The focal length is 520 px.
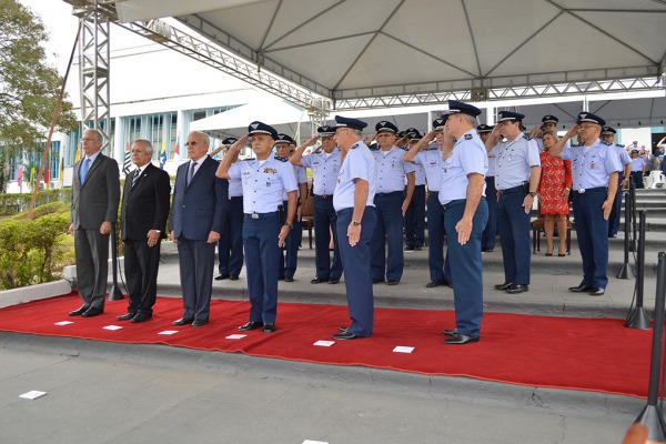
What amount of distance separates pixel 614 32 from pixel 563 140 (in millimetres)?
3128

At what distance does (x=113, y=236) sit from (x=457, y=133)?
3934mm

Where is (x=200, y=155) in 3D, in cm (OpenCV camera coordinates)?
(-125, -62, 486)

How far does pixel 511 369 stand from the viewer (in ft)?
10.5

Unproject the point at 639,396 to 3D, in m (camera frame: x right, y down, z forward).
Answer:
(1.62, 0.92, 2.72)

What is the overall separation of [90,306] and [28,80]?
14.1 m

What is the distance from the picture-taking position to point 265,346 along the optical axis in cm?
394

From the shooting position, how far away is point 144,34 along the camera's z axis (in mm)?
7750

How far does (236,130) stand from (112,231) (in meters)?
9.54

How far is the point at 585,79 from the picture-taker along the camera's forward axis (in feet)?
30.4

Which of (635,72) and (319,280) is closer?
(319,280)

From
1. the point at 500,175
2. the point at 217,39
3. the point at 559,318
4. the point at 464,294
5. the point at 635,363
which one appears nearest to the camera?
the point at 635,363

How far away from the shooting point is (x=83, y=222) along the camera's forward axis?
537cm

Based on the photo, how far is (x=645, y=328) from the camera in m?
4.04

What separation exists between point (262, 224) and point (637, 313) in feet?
10.2

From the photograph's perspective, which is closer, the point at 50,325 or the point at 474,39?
the point at 50,325

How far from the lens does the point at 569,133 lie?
561 centimetres

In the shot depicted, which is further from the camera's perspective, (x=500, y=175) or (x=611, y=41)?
(x=611, y=41)

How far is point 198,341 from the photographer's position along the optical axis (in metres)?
4.19

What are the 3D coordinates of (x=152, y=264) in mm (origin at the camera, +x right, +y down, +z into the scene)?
(-1788, 424, 5121)

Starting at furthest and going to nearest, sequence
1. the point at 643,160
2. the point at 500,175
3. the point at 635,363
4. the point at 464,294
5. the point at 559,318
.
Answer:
the point at 643,160
the point at 500,175
the point at 559,318
the point at 464,294
the point at 635,363

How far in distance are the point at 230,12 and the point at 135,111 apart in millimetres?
27602

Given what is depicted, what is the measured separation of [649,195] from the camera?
11711 mm
